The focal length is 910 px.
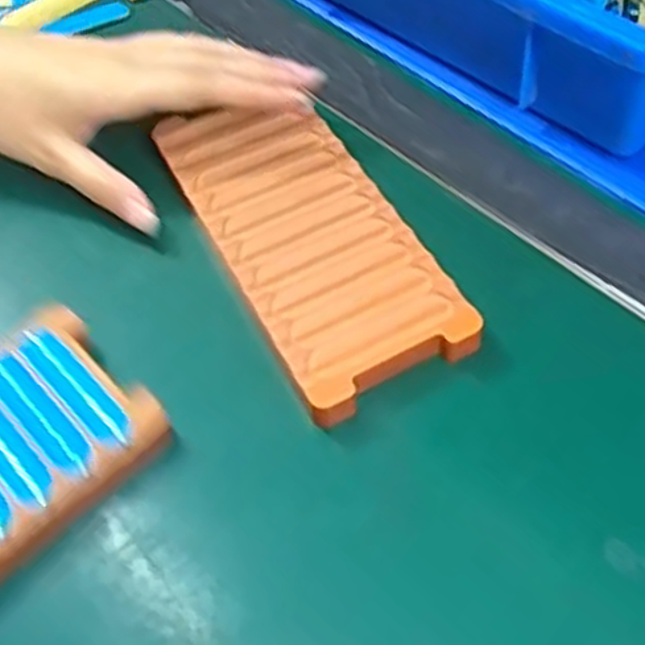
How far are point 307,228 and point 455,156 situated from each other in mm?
90

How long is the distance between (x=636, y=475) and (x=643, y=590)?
40mm

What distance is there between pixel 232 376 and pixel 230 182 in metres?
0.094

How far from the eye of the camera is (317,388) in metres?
0.341

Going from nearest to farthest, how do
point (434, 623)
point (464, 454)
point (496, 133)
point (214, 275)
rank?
point (434, 623) < point (464, 454) < point (214, 275) < point (496, 133)

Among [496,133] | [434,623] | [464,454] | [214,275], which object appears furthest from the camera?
[496,133]

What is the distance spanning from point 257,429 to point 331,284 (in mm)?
64

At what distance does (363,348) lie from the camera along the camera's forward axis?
35.0 centimetres

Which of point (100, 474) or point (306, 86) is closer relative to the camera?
point (100, 474)

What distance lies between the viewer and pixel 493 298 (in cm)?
36.2

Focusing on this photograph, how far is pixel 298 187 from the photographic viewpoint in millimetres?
401

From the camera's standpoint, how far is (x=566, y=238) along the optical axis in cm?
38.7

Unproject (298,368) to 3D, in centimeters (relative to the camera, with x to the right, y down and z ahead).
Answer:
(-0.9, 1.6, 34.8)

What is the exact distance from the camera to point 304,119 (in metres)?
0.424

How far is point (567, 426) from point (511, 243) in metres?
0.078

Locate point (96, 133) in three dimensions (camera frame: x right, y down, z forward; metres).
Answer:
(-0.103, -0.086, 0.416)

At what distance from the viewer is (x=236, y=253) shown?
15.08 inches

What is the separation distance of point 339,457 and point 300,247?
0.090 m

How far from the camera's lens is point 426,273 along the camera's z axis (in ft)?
1.204

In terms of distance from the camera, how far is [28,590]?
1.073ft

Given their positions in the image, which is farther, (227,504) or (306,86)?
(306,86)

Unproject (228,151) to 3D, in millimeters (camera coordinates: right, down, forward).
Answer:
(-43, -79, 419)
